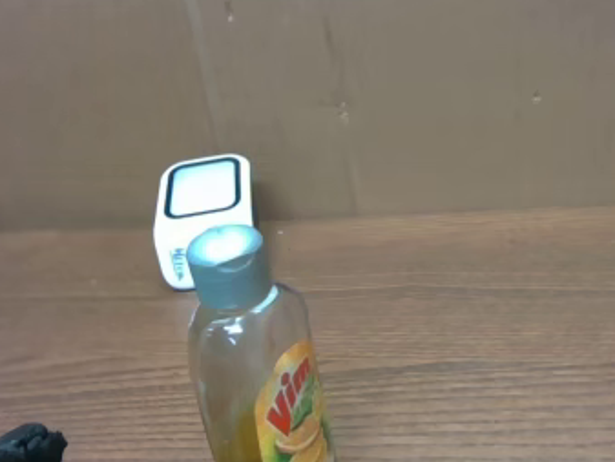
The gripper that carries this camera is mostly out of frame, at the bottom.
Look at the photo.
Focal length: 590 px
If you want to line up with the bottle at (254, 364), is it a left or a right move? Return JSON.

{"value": "left"}

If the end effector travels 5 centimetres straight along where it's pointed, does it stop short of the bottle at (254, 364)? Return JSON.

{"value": true}

